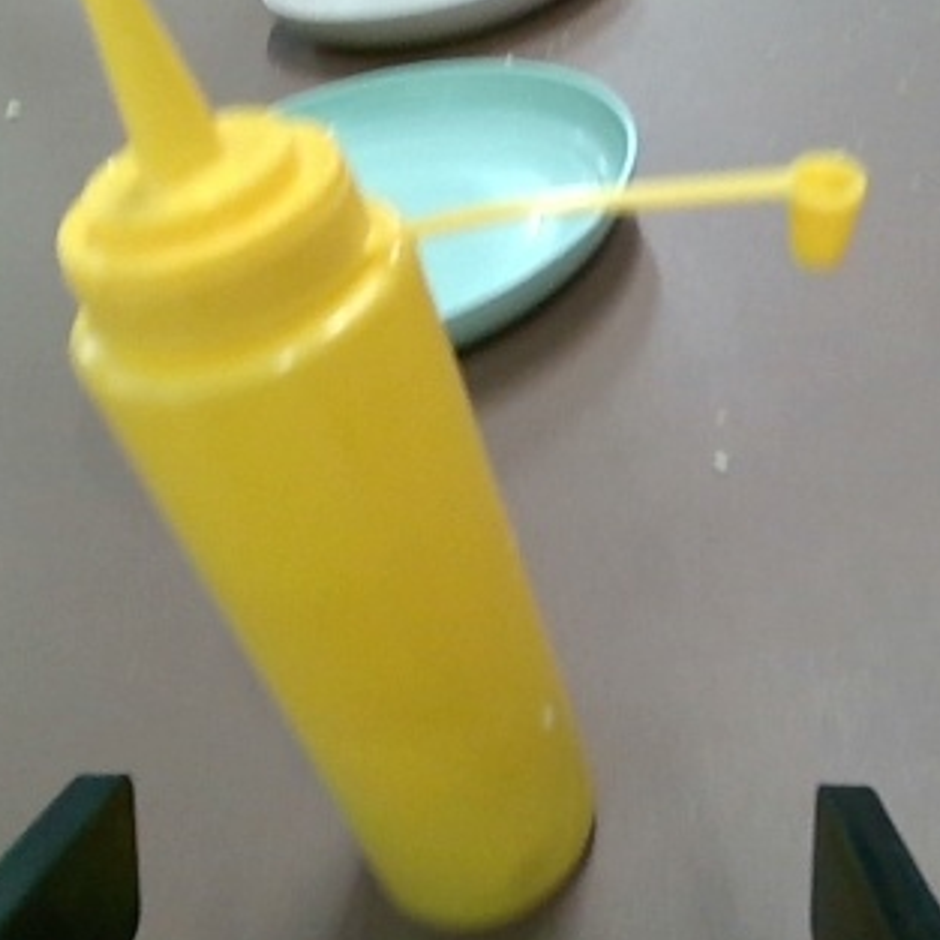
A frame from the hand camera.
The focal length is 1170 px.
1. Is the yellow conical squeeze bottle too wide to fit in a gripper that opens to 91 millimetres? (yes/no)
No
2. which way must the yellow conical squeeze bottle travel sideways to end up centred in the photo?
Right
